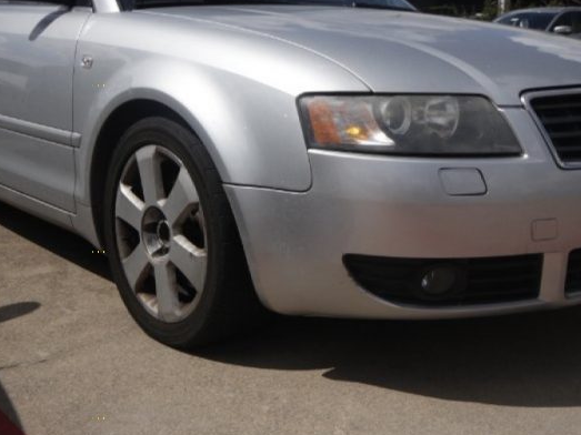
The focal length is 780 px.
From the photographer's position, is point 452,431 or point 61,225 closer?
point 452,431

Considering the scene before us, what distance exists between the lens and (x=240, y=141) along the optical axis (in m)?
2.13

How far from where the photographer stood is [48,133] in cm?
288

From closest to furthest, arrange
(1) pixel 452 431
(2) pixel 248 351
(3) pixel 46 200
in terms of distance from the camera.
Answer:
(1) pixel 452 431 < (2) pixel 248 351 < (3) pixel 46 200

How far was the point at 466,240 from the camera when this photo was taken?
200 cm

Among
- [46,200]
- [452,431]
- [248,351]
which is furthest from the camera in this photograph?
[46,200]

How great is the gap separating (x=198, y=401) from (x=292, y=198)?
63 cm

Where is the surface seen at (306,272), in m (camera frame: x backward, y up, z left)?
(-2.11, -0.15, -0.04)

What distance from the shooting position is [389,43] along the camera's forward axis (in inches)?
88.8

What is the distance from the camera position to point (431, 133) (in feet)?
6.57

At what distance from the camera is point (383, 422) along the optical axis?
6.75 ft

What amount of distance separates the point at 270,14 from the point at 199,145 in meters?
0.63

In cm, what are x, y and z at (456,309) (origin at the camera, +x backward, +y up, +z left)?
(-211, -25, -45)

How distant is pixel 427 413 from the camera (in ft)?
6.91

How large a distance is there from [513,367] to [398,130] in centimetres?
88

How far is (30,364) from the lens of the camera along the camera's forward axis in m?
2.39

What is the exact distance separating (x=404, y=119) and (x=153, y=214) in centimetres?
93

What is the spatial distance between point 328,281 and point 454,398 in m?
0.50

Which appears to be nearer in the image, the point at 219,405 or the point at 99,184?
the point at 219,405

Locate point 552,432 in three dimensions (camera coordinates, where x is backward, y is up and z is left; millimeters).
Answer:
(-2005, -555, -678)

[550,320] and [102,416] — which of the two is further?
[550,320]

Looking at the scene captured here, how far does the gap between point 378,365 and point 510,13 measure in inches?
422

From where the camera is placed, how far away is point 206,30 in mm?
2357
